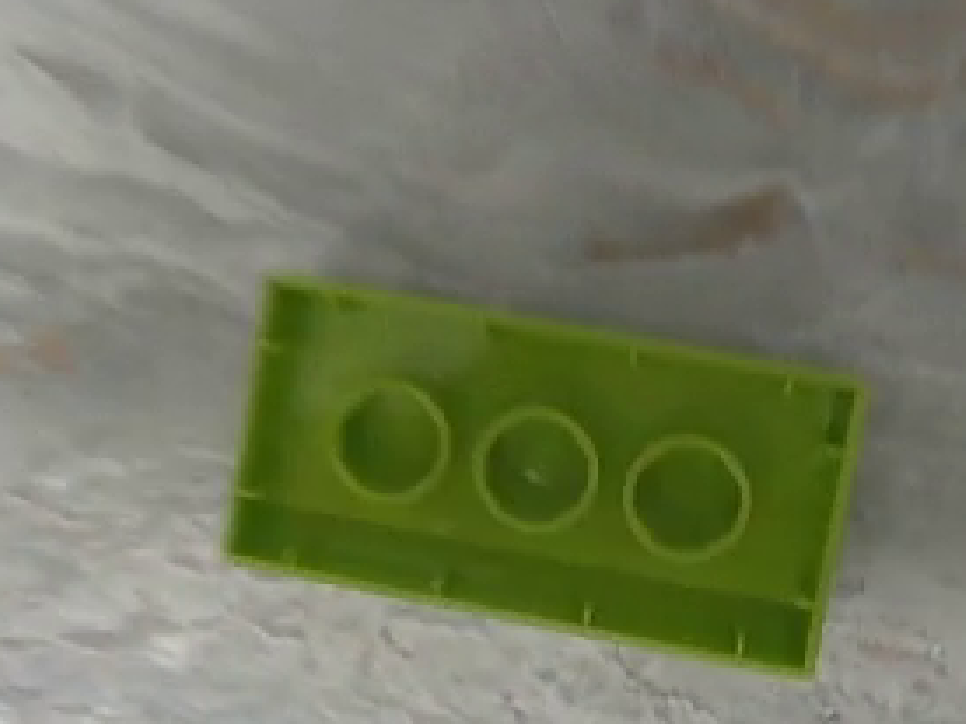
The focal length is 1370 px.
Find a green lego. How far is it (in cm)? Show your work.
Location: (558, 477)
Edges: (513, 616), (570, 331)
Apparent span = √((570 - 513)² + (616 - 331)²) = 291 px
Actual span ≈ 3.2 cm
Distance = focal length × actual span / apparent span = 1370 × 3.2 / 291 = 15.1 cm
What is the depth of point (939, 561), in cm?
15.1
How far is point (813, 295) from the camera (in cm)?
15.2
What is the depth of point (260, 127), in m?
0.16
